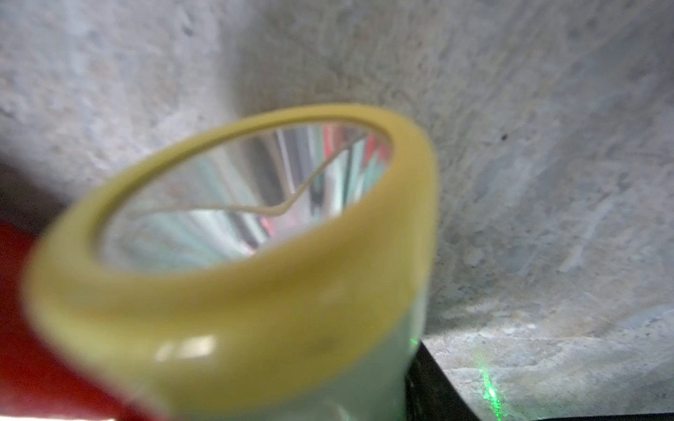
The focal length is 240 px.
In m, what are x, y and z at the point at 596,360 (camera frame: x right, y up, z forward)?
(0.112, -0.063, 0.105)

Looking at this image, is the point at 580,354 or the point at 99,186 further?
the point at 580,354

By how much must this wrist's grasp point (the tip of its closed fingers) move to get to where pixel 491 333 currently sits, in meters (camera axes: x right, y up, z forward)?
(0.060, 0.003, 0.001)

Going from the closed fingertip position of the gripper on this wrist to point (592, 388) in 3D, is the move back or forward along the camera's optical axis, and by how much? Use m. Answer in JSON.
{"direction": "forward", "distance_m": 0.022}

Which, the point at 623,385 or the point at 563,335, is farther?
the point at 623,385

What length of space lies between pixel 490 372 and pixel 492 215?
88 millimetres

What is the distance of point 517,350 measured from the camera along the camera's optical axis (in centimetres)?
10.2

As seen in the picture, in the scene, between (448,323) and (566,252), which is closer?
(566,252)

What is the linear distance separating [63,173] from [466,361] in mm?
153

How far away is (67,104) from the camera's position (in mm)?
52

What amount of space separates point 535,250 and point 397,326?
49 millimetres

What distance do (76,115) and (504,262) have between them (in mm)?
119

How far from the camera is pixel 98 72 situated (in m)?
0.048

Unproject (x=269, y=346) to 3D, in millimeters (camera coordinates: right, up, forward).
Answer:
(-16, -28, 52)

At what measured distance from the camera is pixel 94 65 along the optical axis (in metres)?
0.048

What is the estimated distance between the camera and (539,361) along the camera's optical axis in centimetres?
10.6

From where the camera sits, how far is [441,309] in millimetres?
90

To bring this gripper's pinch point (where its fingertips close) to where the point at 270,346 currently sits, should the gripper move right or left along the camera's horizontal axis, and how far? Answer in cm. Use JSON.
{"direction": "left", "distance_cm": 1.6}

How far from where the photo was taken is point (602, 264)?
75mm

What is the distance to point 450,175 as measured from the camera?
0.060 meters

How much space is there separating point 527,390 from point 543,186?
0.117 meters

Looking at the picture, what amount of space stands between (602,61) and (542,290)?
2.65 inches

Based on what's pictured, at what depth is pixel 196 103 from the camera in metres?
0.051

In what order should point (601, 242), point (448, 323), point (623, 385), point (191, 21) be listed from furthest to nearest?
point (623, 385) > point (448, 323) > point (601, 242) > point (191, 21)

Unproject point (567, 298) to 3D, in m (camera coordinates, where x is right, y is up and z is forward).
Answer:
(0.080, -0.030, 0.084)

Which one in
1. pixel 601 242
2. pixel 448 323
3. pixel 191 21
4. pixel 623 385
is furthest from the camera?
pixel 623 385

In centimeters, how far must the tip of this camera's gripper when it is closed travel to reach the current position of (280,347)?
5.1
